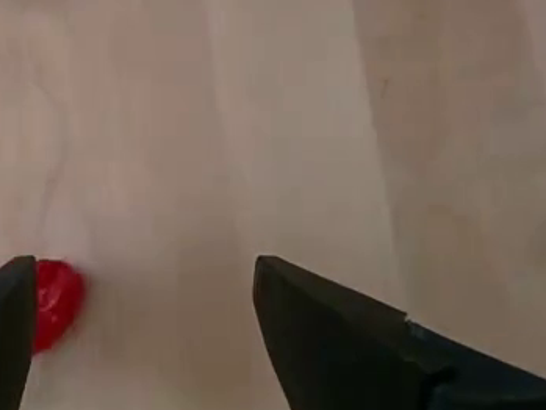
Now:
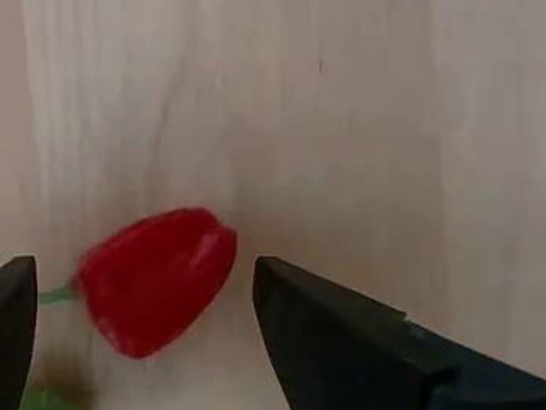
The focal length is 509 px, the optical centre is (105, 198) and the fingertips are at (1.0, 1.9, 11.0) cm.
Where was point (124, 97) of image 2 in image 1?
[18, 191]
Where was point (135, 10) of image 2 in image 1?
[27, 132]
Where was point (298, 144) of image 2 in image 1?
[136, 222]
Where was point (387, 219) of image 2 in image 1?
[200, 274]
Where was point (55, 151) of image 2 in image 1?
out of view
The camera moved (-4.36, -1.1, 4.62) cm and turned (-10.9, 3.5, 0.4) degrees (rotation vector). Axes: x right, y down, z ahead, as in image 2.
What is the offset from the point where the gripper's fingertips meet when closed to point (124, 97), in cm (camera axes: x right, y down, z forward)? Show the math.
Match in image 1: (18, 191)
Lens distortion: small
With the camera's turn undone = (18, 191) rotated by (10.9, -3.5, -0.4) degrees = (-17, 93)
Disparity in x = -17 - 124 = -141 px
Pixels from centre = -17 - 105 = -122 px
Depth = (focal length · move right - pixels from centre · move ahead) / disparity = (509 · (-4.36) - (-122) · 4.62) / (-141) = (-2219.24 - (-563.64)) / (-141) = -1655.6 / (-141) = 11.7 cm
Right of the camera = (x - centre x) · depth / focal length = (124 - 105) · 11.7 / 509 = 0.4 cm
Down from the camera = (y - centre y) · depth / focal length = (97 - 198) · 11.7 / 509 = -2.3 cm
From the fingertips = (right, down, depth) - fingertips = (0.4, -2.3, 11.7) - (1.0, 1.9, 11.0) = (-0.6, -4.2, 0.7) cm
Between the fingers? no
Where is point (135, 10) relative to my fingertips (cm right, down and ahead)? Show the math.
Match in image 1: (27, 132)
Lens distortion: small
With the camera's turn undone = (27, 132) rotated by (10.9, -3.5, -0.4) degrees = (-10, 29)
Disparity in x = -10 - 135 = -145 px
Pixels from centre = -10 - 105 = -115 px
Depth = (focal length · move right - pixels from centre · move ahead) / disparity = (509 · (-4.36) - (-115) · 4.62) / (-145) = (-2219.24 - (-531.3)) / (-145) = -1687.94 / (-145) = 11.6 cm
Right of the camera = (x - centre x) · depth / focal length = (135 - 105) · 11.6 / 509 = 0.7 cm
Down from the camera = (y - centre y) · depth / focal length = (10 - 198) · 11.6 / 509 = -4.3 cm
From the fingertips = (right, down, depth) - fingertips = (0.7, -4.3, 11.6) - (1.0, 1.9, 11.0) = (-0.3, -6.2, 0.6) cm
Between the fingers? no
